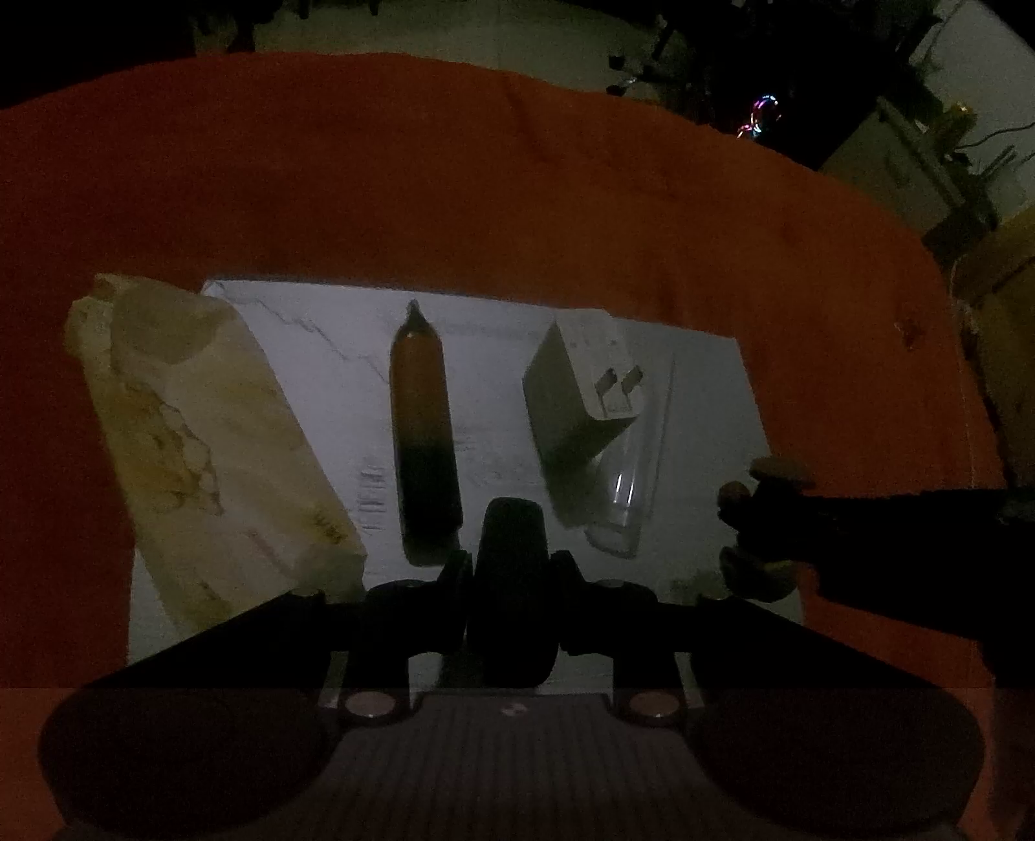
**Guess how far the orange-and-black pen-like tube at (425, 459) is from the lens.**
Roughly 19.8 cm from the viewpoint.

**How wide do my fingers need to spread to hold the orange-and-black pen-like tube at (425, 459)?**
Just about 2.5 cm.

